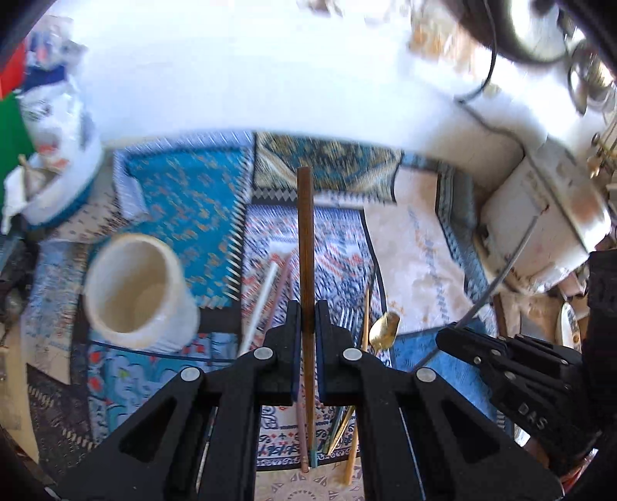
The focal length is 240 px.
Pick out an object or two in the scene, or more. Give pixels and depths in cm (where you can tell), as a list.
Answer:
- dark brown chopstick (305, 239): 10.5 cm
- fork (347, 316): 26.3 cm
- white box (548, 216)
- white cylindrical holder (139, 293): 19.2 cm

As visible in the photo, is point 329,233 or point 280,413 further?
point 329,233

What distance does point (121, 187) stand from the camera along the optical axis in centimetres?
24.3

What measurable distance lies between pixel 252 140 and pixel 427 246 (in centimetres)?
31.4

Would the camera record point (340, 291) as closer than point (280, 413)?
No

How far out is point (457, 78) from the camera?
0.228m

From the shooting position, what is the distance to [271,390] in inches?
2.65

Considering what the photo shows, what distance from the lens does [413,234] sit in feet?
1.155

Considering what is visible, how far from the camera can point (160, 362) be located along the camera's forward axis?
18.9 cm

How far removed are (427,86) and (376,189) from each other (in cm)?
19.9

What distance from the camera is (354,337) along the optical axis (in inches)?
9.88

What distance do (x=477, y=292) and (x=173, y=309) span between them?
16.23 inches

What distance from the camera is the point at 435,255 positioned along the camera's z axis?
34.0 cm

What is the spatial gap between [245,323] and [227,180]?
0.212 metres

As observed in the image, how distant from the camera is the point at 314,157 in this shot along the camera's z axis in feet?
1.158

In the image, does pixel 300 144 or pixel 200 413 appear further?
pixel 300 144

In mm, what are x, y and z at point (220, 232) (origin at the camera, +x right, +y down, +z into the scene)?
(-111, -20, 284)

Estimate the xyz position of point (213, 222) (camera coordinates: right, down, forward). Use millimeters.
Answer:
(-124, -33, 289)
